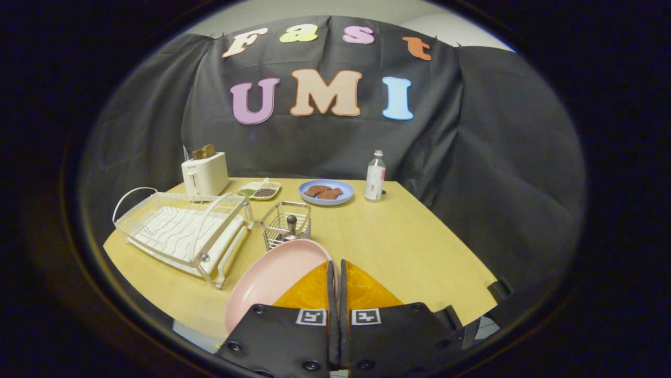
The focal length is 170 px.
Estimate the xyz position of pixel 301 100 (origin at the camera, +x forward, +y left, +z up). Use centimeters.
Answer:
(71.9, 18.3, 54.4)

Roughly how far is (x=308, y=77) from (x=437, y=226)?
0.95 metres

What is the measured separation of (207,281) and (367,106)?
98.0cm

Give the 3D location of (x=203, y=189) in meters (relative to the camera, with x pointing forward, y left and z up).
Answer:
(0.494, 0.501, 0.026)

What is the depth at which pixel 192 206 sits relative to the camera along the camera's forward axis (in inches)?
19.19

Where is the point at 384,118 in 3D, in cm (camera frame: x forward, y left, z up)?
(78.3, -24.1, 45.9)

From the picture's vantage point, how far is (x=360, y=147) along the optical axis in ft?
2.79

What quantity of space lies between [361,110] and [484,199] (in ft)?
2.78

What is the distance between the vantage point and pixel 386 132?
2.684ft

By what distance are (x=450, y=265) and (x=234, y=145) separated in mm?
1113

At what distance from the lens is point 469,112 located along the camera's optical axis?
26.23 inches

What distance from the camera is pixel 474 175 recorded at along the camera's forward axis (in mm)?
732

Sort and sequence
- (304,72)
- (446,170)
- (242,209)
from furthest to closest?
(446,170), (304,72), (242,209)

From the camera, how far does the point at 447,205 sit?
0.92 meters

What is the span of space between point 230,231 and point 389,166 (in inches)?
32.22

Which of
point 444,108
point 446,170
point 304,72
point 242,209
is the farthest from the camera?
point 446,170

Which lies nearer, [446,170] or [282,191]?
[282,191]

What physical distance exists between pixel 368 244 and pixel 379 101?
2.559 ft

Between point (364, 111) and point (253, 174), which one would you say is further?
point (253, 174)

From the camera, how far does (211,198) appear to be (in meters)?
0.40

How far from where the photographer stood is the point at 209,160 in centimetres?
49.5

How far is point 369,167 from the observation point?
0.60 m

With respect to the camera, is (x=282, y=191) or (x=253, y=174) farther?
(x=253, y=174)
